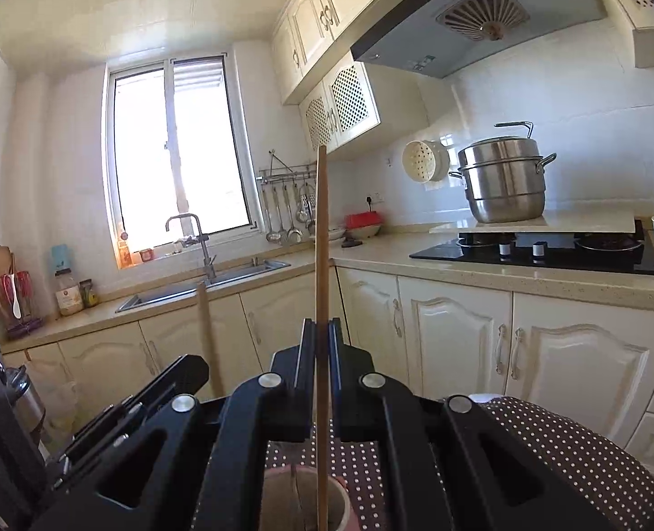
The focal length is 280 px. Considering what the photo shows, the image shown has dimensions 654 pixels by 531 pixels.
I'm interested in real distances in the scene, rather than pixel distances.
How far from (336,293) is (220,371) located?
59.8 centimetres

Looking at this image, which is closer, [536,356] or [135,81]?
[536,356]

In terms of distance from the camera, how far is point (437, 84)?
3.422 ft

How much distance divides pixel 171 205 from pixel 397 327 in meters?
1.407

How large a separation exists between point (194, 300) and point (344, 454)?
85.9 centimetres

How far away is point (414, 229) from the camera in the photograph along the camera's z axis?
4.978 ft

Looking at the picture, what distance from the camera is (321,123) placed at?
1.489 m

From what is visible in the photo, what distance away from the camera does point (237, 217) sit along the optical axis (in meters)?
1.667

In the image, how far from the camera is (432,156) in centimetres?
118.5

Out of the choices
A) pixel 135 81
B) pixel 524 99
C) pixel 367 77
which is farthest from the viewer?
pixel 135 81

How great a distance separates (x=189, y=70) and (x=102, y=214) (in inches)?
45.06

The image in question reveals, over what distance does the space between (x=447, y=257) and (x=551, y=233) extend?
0.326 meters

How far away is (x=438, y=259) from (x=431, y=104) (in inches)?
33.73

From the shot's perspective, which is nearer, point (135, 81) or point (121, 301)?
point (121, 301)

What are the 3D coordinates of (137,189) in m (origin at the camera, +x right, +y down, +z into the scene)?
(-1.137, -0.446, 1.350)

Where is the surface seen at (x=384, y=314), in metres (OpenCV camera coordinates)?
(0.206, 0.174, 0.977)

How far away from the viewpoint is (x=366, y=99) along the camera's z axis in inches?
42.83

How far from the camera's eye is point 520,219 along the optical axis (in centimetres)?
64.5

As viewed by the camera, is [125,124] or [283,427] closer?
[283,427]

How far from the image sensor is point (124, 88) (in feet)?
3.974

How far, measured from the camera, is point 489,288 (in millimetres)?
557

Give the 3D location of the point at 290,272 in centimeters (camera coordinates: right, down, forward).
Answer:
(-14.7, 3.0, 112.9)

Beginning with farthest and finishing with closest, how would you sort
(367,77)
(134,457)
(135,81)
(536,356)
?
(135,81)
(367,77)
(536,356)
(134,457)
